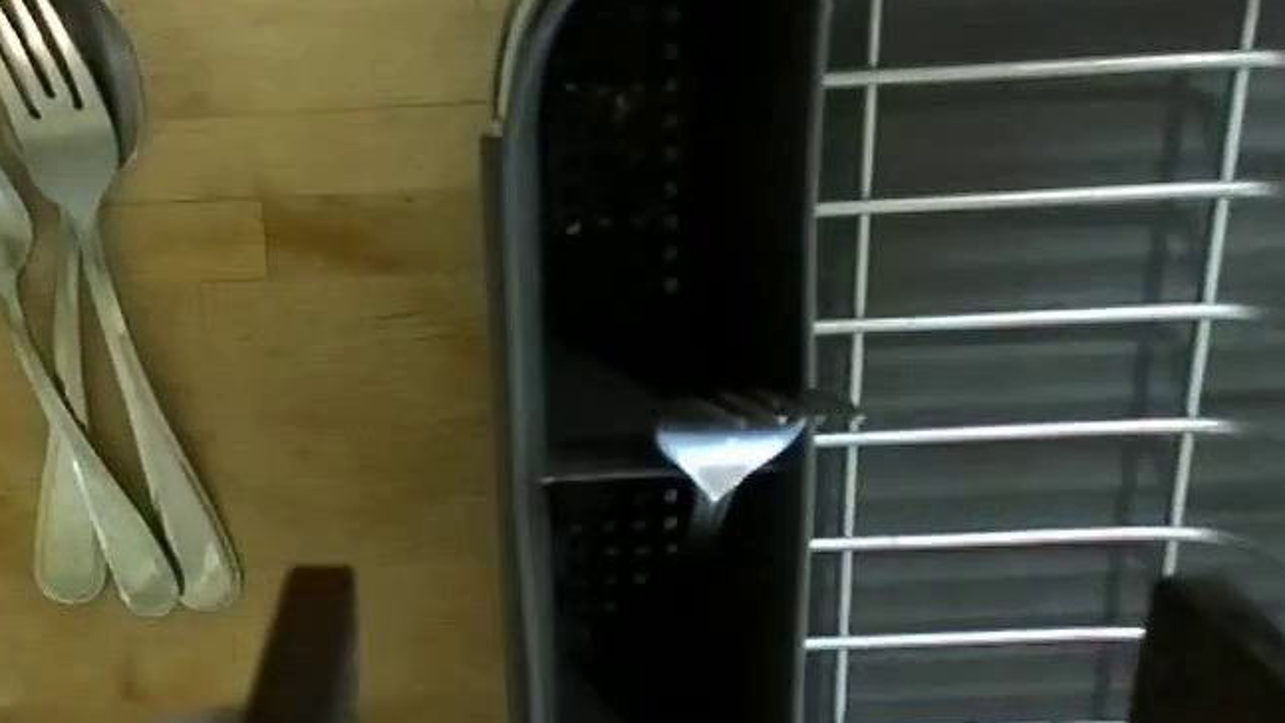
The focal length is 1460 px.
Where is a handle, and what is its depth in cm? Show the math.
Location: (142, 569)
Endpoints: (8, 321), (164, 612)
Apparent span = √((164 − 8)² + (612 − 321)²) = 330 px
Real span ≈ 10.1 cm
Distance = focal length × real span / apparent span = 1460 × 10.1 / 330 = 44.7 cm
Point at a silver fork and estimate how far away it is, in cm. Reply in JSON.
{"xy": [70, 142], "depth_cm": 39.5}
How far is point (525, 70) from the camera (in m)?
0.241
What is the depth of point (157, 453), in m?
0.434
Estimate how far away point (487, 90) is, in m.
0.395
